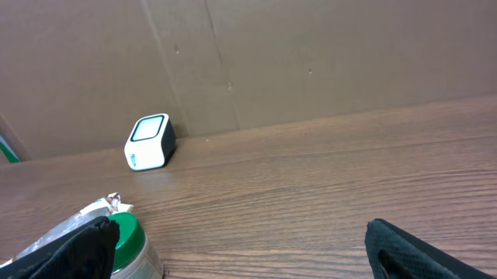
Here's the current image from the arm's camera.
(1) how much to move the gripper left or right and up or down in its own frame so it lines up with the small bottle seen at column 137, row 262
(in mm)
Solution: 112 mm left, then 151 mm down
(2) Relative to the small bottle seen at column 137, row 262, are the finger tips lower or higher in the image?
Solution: higher
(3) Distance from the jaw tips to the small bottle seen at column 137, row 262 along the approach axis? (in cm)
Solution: approximately 10.7 cm
